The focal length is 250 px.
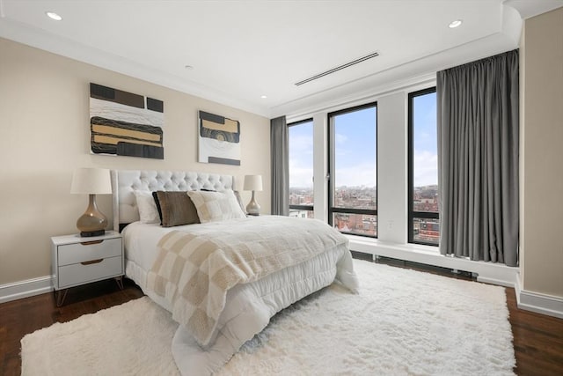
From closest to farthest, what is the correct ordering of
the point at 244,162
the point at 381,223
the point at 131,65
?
the point at 131,65 < the point at 381,223 < the point at 244,162

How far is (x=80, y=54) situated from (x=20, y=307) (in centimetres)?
263

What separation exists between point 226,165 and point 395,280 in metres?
3.10

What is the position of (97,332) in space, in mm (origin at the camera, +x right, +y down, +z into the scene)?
(-1341, 1050, 1800)

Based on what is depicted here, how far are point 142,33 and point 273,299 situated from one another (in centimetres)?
288

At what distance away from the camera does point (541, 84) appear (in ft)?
7.03

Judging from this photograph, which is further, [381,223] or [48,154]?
[381,223]

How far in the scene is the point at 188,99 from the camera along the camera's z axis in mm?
3805

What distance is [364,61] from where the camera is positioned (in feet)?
10.4

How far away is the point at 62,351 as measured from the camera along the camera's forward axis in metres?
1.58

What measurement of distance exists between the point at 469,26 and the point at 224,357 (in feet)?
11.8

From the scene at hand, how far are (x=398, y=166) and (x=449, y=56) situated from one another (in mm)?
1471

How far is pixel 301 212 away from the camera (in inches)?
198

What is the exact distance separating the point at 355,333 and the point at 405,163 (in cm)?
265

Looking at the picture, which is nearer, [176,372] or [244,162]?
[176,372]

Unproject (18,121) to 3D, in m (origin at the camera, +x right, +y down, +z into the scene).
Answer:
(-2.59, -0.66, 2.44)

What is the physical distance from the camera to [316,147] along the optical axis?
4.67m

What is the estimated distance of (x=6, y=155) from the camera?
237cm

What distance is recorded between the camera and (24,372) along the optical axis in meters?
1.39

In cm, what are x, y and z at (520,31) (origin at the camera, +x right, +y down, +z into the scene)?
(233, -153, 241)

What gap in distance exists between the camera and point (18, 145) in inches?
95.9

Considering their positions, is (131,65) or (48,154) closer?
(48,154)

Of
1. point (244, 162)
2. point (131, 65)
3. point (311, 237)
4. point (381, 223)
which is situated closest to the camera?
point (311, 237)
